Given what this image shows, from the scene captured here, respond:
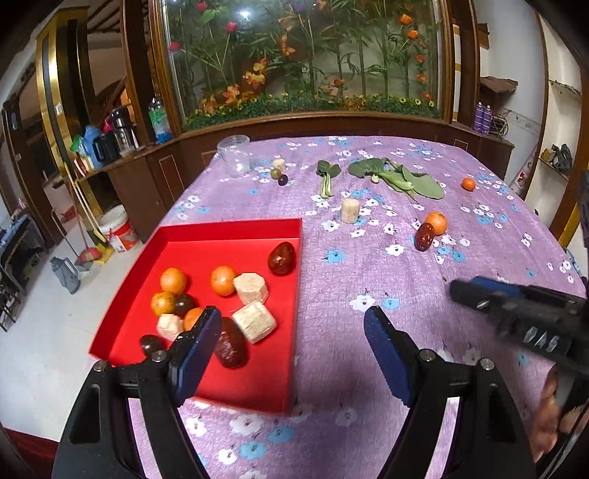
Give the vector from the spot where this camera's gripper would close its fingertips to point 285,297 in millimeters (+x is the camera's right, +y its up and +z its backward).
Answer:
(-9, -20, -118)

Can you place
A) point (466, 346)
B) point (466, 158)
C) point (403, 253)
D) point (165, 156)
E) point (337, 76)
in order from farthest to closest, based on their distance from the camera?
point (165, 156) → point (337, 76) → point (466, 158) → point (403, 253) → point (466, 346)

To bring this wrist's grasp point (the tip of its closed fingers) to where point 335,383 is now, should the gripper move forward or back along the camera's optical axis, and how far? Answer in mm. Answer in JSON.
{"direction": "forward", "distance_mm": 42}

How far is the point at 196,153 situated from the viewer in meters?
1.29

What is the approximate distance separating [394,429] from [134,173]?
5.544 ft

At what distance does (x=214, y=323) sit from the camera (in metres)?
0.10

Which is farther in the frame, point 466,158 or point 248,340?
point 466,158

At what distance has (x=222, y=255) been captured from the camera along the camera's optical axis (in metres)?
0.31

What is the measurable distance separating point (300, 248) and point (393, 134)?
4.330ft

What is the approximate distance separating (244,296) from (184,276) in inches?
3.60

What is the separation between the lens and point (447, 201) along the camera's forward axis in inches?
14.29

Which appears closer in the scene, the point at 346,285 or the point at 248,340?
the point at 248,340

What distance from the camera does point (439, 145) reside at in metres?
0.60

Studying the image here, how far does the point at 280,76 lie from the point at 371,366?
1.42 metres

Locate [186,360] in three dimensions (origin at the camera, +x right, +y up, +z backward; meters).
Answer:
(-0.040, -0.043, -0.071)

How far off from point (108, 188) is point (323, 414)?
228.6 centimetres

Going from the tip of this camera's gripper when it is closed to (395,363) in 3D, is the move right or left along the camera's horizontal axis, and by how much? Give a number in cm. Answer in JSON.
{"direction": "right", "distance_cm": 4.0}

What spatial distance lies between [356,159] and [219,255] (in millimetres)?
404

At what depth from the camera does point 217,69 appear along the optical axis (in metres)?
0.99

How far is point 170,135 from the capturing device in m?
1.19

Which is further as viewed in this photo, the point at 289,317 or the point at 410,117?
the point at 410,117

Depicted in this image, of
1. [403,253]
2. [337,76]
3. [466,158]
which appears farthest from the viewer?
[337,76]

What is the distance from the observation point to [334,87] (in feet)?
3.60

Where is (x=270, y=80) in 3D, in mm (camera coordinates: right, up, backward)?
(-135, 981, -1060)

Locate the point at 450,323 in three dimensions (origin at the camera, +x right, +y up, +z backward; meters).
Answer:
(0.171, -0.082, -0.194)

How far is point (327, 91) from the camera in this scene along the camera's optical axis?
43.86 inches

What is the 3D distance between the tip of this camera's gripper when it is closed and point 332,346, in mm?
99
